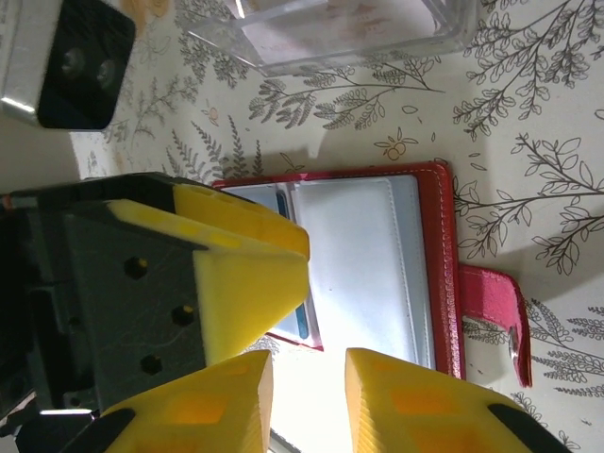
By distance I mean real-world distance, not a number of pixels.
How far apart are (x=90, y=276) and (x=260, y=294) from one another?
0.152 feet

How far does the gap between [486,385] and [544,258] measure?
0.06 metres

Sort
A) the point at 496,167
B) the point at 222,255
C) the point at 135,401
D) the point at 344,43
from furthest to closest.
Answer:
the point at 344,43 > the point at 496,167 > the point at 222,255 > the point at 135,401

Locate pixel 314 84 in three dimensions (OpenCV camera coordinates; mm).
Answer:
(5, -66, 171)

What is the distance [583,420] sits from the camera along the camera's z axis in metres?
0.13

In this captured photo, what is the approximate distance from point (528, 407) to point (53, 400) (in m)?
0.17

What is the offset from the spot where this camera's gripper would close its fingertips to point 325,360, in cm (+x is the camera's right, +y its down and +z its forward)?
(1.1, 4.5, 12.7)

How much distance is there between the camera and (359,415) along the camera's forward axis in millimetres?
75

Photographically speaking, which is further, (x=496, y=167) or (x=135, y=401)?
(x=496, y=167)

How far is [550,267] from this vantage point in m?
0.12

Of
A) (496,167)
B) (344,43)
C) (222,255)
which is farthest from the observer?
(344,43)

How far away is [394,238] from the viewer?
15.3 centimetres

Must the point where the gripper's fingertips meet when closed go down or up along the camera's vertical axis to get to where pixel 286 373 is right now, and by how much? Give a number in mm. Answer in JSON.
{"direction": "down", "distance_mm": 66}

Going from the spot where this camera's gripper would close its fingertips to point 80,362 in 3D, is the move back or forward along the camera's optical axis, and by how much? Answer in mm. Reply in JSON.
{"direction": "forward", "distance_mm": 21}

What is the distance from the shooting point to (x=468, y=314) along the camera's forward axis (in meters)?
0.15

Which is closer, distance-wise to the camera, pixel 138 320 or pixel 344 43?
pixel 138 320

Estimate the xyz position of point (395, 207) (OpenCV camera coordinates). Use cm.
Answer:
(3.7, -0.8, 14.9)

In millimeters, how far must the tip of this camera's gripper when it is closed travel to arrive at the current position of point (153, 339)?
44

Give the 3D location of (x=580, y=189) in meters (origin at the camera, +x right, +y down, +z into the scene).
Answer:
(0.085, -0.011, 0.112)

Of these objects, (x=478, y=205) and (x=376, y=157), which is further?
(x=376, y=157)

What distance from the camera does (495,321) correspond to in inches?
5.53

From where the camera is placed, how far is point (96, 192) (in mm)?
134

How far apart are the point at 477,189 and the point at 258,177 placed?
0.12 metres

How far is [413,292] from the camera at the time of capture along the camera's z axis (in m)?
0.15

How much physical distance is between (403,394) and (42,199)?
0.11 meters

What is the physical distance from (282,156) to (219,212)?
2.35 inches

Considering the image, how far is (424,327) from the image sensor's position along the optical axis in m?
0.15
